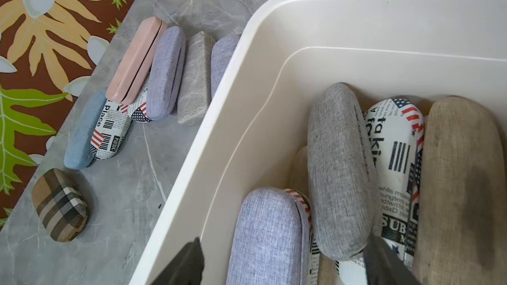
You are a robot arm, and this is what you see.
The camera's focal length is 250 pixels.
the pink case at 137,60 horizontal side vs hand: Left.
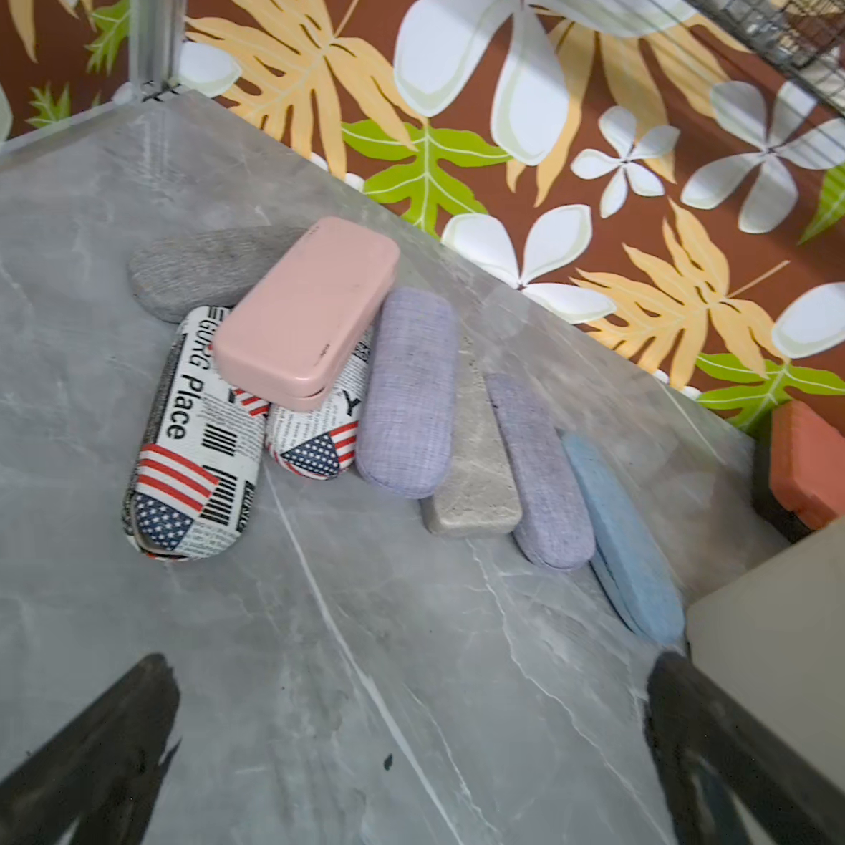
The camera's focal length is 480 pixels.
the pink case at 286,339 horizontal side vs hand: Left.
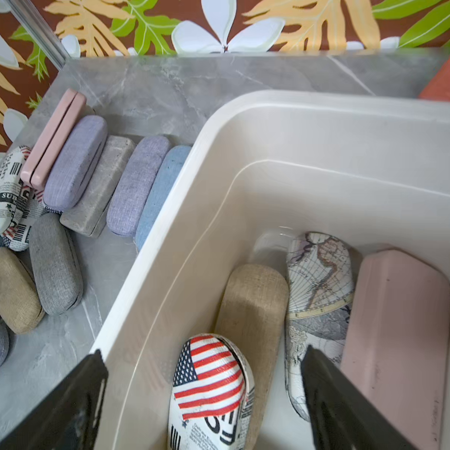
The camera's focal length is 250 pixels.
the pink case at 397,333 horizontal side vs hand: Right.
